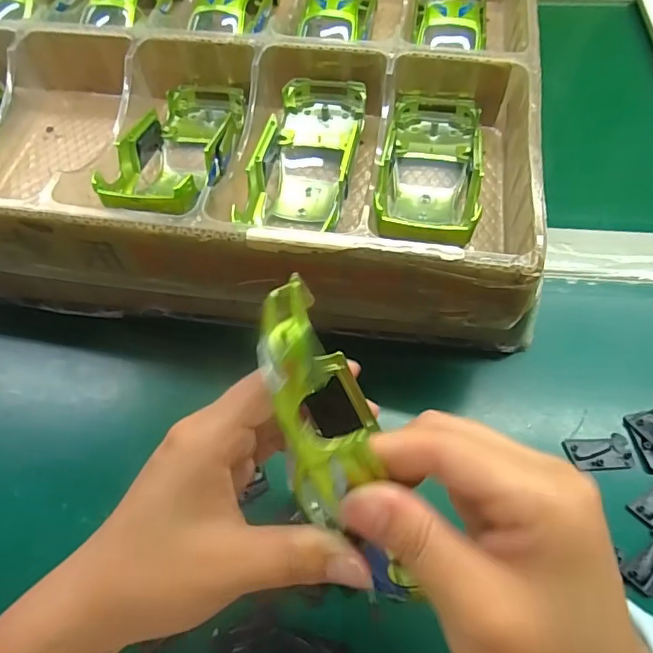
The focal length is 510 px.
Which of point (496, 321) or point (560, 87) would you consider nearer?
point (496, 321)

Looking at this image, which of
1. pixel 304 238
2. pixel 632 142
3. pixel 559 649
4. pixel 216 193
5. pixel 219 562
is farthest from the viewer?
pixel 632 142

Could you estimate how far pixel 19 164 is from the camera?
33.0 cm

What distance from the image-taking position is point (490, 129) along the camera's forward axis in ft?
1.09

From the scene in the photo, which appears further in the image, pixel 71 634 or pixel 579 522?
pixel 71 634

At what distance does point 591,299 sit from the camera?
334 mm

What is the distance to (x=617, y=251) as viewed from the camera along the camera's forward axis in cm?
35.0

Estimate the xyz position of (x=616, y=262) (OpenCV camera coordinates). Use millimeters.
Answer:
(197, -43, 346)

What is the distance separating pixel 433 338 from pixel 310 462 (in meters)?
0.18

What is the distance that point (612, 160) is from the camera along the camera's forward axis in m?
0.41

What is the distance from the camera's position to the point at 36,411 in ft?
1.00

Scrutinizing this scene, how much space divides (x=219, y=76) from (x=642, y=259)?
31.1 centimetres

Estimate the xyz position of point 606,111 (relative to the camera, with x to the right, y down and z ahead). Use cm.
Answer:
(23.2, -17.8, 41.9)

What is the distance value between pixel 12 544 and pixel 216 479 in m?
0.18

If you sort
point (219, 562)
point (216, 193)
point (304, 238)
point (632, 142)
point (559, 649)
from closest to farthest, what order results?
point (559, 649) < point (219, 562) < point (304, 238) < point (216, 193) < point (632, 142)

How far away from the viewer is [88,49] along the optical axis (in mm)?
334

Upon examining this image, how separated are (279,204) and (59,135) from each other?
0.17 meters

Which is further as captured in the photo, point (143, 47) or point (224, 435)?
point (143, 47)

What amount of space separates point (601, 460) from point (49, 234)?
0.32 meters

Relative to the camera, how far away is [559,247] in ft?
1.16

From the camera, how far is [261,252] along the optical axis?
24.0 centimetres

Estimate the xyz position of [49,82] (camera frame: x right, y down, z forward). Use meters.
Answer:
(-0.199, -0.175, 0.358)

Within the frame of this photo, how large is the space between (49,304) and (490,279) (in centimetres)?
27.5
